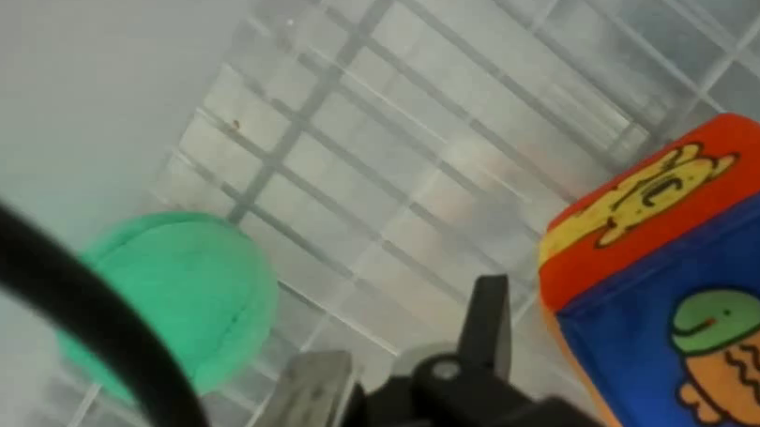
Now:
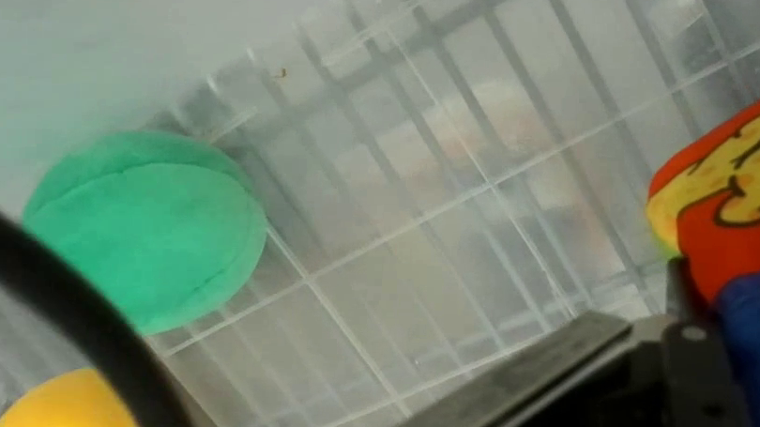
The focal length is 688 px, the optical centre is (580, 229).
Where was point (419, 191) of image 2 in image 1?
[404, 183]
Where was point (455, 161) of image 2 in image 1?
[423, 140]
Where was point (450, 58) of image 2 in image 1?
[383, 48]
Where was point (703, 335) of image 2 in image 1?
on the gripper
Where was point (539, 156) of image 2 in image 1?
[492, 102]
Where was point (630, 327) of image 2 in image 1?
on the gripper
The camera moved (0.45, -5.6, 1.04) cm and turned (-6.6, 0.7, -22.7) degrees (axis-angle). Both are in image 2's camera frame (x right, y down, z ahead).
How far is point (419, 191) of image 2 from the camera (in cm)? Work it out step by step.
Same point in image 1: (404, 183)
Lens distortion: small
Corrected for the turn = (404, 183) rotated by (6.6, -0.7, 22.7) degrees = (439, 36)
Parallax in y = 36 − 191 = -155 px
Pixels from centre = 36 − 229 = -193 px
Depth = (focal length × move down − pixels from centre × move ahead) ÷ parallax = (688 × (-5.6) − (-193) × 1.04) ÷ (-155) = (-3852.8 − (-200.72)) ÷ (-155) = -3652.08 ÷ (-155) = 23.6 cm
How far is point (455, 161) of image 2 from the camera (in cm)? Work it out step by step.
Same point in image 1: (423, 140)
Lens distortion: small
Corrected for the turn = (423, 140) rotated by (6.6, -0.7, 22.7) degrees = (474, 2)
Parallax in y = 2 − 161 = -159 px
Pixels from centre = 2 − 229 = -227 px
Depth = (focal length × move down − pixels from centre × move ahead) ÷ parallax = (688 × (-5.6) − (-227) × 1.04) ÷ (-159) = (-3852.8 − (-236.08)) ÷ (-159) = -3616.72 ÷ (-159) = 22.7 cm
